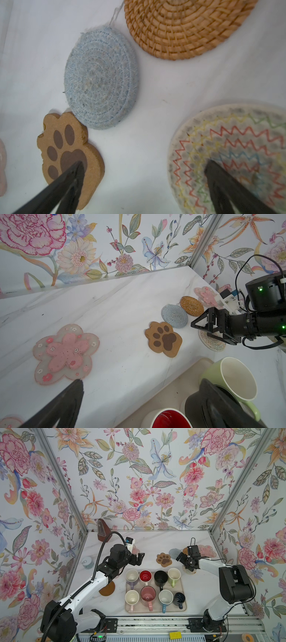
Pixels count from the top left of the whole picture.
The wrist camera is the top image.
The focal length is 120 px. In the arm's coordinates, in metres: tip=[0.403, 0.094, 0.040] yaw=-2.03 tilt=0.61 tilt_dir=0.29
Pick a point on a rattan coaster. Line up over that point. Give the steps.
Rattan coaster: pixel (185, 21)
Where the gripper would land: (154, 152)
Gap right in the picture: about 0.028 m
Gap up in the picture: about 0.108 m
Picture right, in the arm's axes = (cos(yaw), sin(yaw)) = (cos(-2.03), sin(-2.03)) = (-0.443, -0.896)
Picture up, in the arm's axes = (-sin(yaw), cos(yaw)) = (0.896, -0.443)
Move = gap right * picture right + gap up * picture up = 0.028 * (-0.443, -0.896) + 0.108 * (0.896, -0.443) = (0.084, -0.073) m
New position = tip + move = (0.403, 0.094) + (0.084, -0.073) = (0.487, 0.021) m
Distance to move = sqrt(0.084^2 + (-0.073)^2) = 0.111 m
Lined up before the move (within 0.02 m)? 0.111 >= 0.02, so no
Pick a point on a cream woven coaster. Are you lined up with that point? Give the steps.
Cream woven coaster: pixel (258, 146)
Where the gripper would land: (154, 152)
Gap right in the picture: about 0.075 m
Gap up in the picture: about 0.020 m
Picture right, in the arm's axes = (cos(yaw), sin(yaw)) = (cos(-2.03), sin(-2.03)) = (-0.443, -0.896)
Picture up, in the arm's axes = (-sin(yaw), cos(yaw)) = (0.896, -0.443)
Move = gap right * picture right + gap up * picture up = 0.075 * (-0.443, -0.896) + 0.020 * (0.896, -0.443) = (-0.015, -0.076) m
New position = tip + move = (0.403, 0.094) + (-0.015, -0.076) = (0.388, 0.018) m
Distance to move = sqrt((-0.015)^2 + (-0.076)^2) = 0.077 m
Lined up (within 0.02 m)? 0.077 >= 0.02, so no
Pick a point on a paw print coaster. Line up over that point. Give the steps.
Paw print coaster: pixel (70, 152)
Where the gripper would land: (154, 152)
Gap right in the picture: about -0.115 m
Gap up in the picture: about -0.019 m
Picture right, in the arm's axes = (cos(yaw), sin(yaw)) = (cos(-2.03), sin(-2.03)) = (-0.443, -0.896)
Picture up, in the arm's axes = (-sin(yaw), cos(yaw)) = (0.896, -0.443)
Move = gap right * picture right + gap up * picture up = -0.115 * (-0.443, -0.896) + (-0.019) * (0.896, -0.443) = (0.034, 0.111) m
New position = tip + move = (0.403, 0.094) + (0.034, 0.111) = (0.437, 0.205) m
Distance to move = sqrt(0.034^2 + 0.111^2) = 0.116 m
Lined up before the move (within 0.02 m)? 0.116 >= 0.02, so no
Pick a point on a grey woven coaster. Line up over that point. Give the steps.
Grey woven coaster: pixel (101, 79)
Where the gripper would land: (154, 152)
Gap right in the picture: about -0.060 m
Gap up in the picture: about 0.069 m
Picture right, in the arm's axes = (cos(yaw), sin(yaw)) = (cos(-2.03), sin(-2.03)) = (-0.443, -0.896)
Picture up, in the arm's axes = (-sin(yaw), cos(yaw)) = (0.896, -0.443)
Move = gap right * picture right + gap up * picture up = -0.060 * (-0.443, -0.896) + 0.069 * (0.896, -0.443) = (0.088, 0.023) m
New position = tip + move = (0.403, 0.094) + (0.088, 0.023) = (0.491, 0.117) m
Distance to move = sqrt(0.088^2 + 0.023^2) = 0.091 m
Lined up before the move (within 0.02 m)? 0.091 >= 0.02, so no
